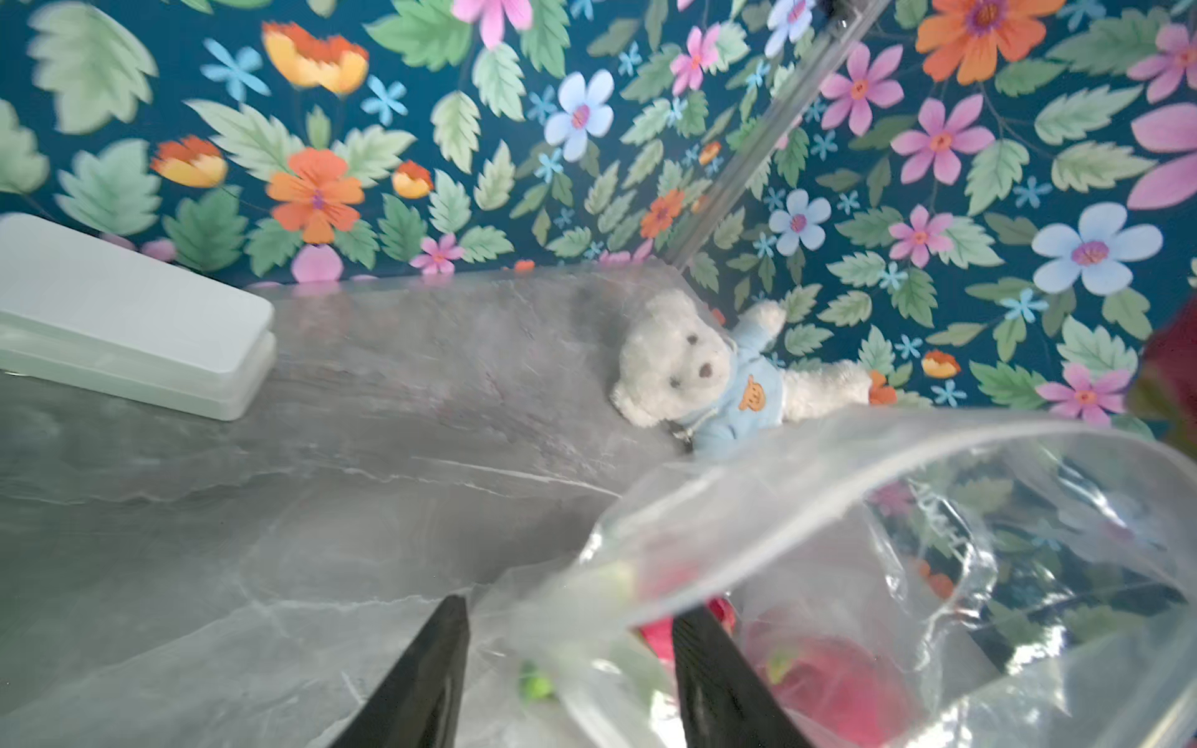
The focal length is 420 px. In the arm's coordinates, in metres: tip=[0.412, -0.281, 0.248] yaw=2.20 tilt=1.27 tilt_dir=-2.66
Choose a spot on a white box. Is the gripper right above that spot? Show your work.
White box: at (130, 316)
Going straight down, the gripper lands at: (408, 733)
Offset right in the image ~ -0.220 m
Offset up in the image ~ 0.170 m
Image right, in the arm's axes = (cos(yaw), sin(yaw)) = (cos(2.20), sin(2.20)) = (-0.589, 0.808)
Image up, in the arm's axes = (-sin(yaw), cos(yaw)) = (-0.808, -0.589)
Move = offset right * image right + offset up * image up = -0.220 * (-0.589, 0.808) + 0.170 * (-0.808, -0.589) = (-0.008, -0.278) m
Target = tip + move = (0.412, -0.281) + (-0.008, -0.278) = (0.404, -0.559) m
Length of the move = sqrt((-0.008)**2 + (-0.278)**2) = 0.278 m
Lined up (within 0.02 m)? 0.278 >= 0.02, so no
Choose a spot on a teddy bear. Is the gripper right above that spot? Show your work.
Teddy bear: at (699, 376)
Going straight down, the gripper lands at: (408, 733)
Offset right in the image ~ 0.202 m
Offset up in the image ~ 0.271 m
Image right, in the arm's axes = (cos(yaw), sin(yaw)) = (cos(2.20), sin(2.20)) = (-0.589, 0.808)
Image up, in the arm's axes = (-sin(yaw), cos(yaw)) = (-0.808, -0.589)
Move = offset right * image right + offset up * image up = 0.202 * (-0.589, 0.808) + 0.271 * (-0.808, -0.589) = (-0.338, 0.004) m
Target = tip + move = (0.412, -0.281) + (-0.338, 0.004) = (0.074, -0.277) m
Length of the move = sqrt((-0.338)**2 + 0.004**2) = 0.338 m
Lined up (within 0.02 m)? 0.338 >= 0.02, so no
